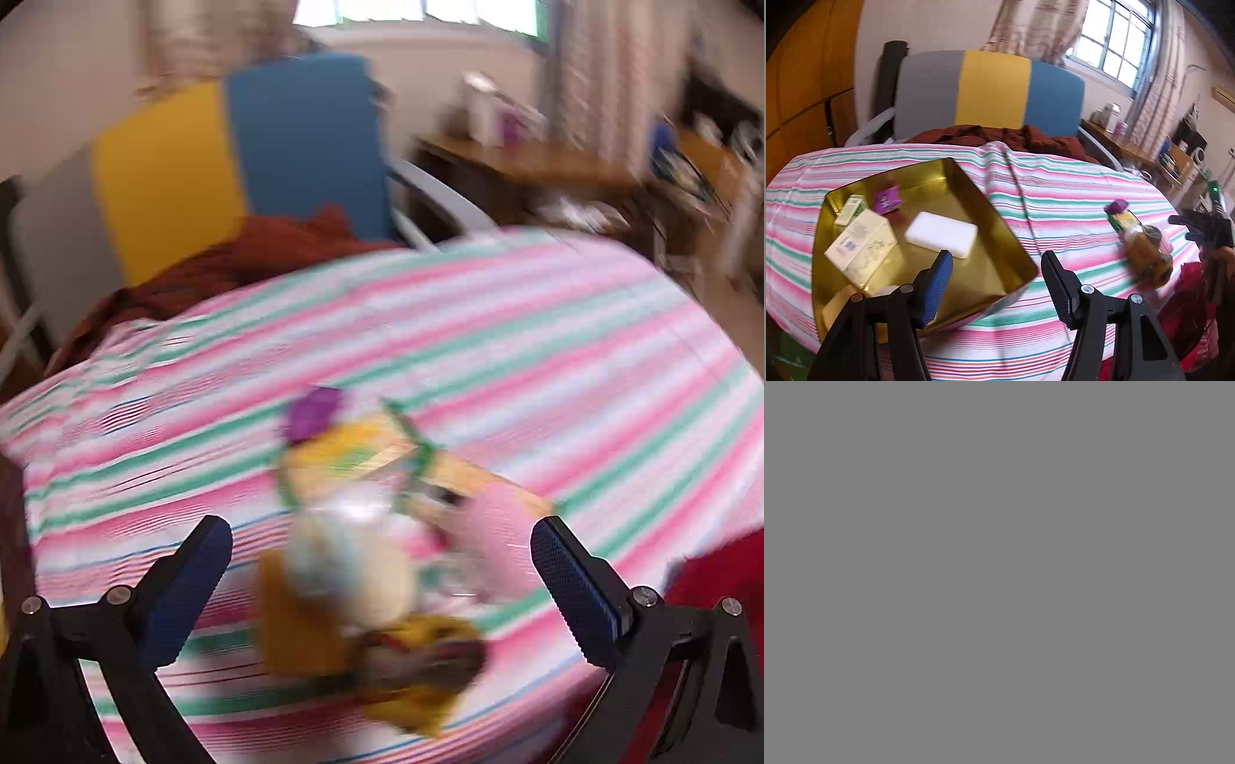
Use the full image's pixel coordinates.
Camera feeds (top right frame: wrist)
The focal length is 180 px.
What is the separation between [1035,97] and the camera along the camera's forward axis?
87.9cm

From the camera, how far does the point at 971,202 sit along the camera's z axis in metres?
0.31

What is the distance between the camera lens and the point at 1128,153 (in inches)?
34.28

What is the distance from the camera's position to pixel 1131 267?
0.28 metres

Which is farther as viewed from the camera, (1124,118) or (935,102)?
(1124,118)

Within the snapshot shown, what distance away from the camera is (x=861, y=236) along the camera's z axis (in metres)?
0.18

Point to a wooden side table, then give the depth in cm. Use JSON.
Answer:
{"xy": [1126, 146], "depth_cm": 95.6}

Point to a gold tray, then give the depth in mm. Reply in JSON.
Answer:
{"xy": [1000, 228], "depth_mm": 249}

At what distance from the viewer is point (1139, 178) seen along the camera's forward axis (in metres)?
0.63

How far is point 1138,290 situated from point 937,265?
1.172 feet

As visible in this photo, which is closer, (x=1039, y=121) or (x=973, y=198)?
(x=973, y=198)

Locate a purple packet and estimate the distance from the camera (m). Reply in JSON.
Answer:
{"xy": [887, 200], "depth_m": 0.269}

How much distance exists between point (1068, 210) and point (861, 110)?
1.59m

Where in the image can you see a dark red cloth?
(1000, 137)

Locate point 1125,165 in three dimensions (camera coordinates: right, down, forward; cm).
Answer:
(90.6, -27.1, 101.3)

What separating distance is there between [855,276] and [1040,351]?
0.25 metres

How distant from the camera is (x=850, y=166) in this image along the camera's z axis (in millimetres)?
369

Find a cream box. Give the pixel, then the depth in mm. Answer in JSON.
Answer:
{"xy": [862, 247], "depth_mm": 170}

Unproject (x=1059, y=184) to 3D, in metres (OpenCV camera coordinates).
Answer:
(0.162, -0.050, 0.439)

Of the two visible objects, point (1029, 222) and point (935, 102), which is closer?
point (1029, 222)

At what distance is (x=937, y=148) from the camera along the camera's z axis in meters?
0.47

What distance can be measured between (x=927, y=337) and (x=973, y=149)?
466 millimetres

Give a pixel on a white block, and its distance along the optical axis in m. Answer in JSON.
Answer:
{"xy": [941, 234], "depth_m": 0.247}
